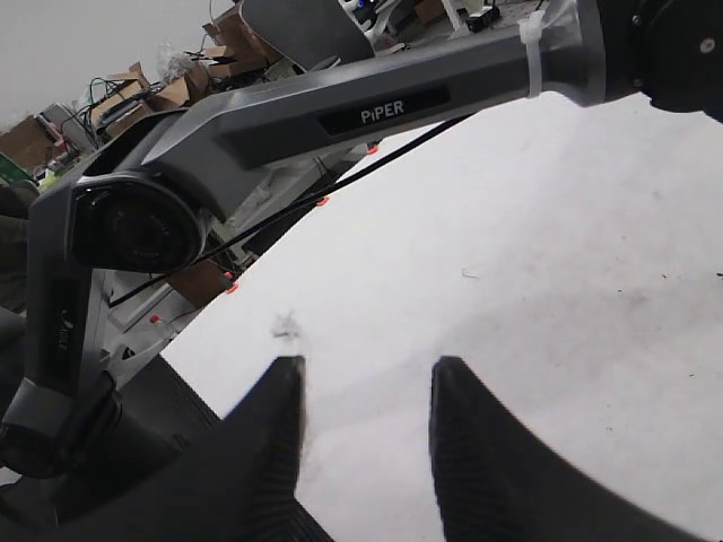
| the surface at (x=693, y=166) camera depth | 48.3 cm |
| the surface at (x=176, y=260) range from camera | 30.7 cm |
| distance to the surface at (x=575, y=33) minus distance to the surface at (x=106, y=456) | -19.9 cm |
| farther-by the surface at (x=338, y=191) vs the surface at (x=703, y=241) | 44.6 cm |
